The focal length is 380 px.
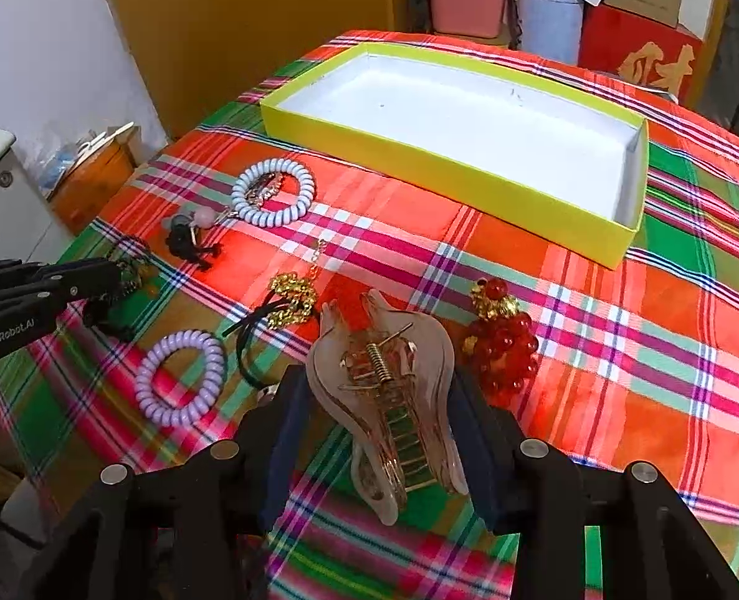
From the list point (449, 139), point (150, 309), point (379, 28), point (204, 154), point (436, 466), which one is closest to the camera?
point (436, 466)

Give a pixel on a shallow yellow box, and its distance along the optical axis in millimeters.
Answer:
[440,172], 215 millimeters

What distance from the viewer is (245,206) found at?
0.23 meters

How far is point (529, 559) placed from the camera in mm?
47

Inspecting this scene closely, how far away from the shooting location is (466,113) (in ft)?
0.93

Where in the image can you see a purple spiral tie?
[181, 379]

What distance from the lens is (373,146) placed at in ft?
0.76

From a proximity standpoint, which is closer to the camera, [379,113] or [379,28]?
[379,113]

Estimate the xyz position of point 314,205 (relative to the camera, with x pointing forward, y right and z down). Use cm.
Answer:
(23.9, -3.6, -6.1)

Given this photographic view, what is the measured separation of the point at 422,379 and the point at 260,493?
0.07 m

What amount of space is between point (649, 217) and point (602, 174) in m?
0.05

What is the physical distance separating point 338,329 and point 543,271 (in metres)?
0.13

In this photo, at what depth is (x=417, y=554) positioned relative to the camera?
12.8 cm

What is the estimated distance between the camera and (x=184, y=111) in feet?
3.23

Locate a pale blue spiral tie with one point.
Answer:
(273, 201)

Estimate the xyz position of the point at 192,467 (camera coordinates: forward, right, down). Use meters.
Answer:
(0.068, -0.037, 0.035)

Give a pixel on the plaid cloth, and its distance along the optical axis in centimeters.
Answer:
(657, 360), 15.7 centimeters

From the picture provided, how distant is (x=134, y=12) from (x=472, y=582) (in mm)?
1262

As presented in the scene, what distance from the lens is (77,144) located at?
0.74m

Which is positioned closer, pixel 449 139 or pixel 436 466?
pixel 436 466

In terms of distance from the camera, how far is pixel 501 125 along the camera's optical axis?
0.27 metres
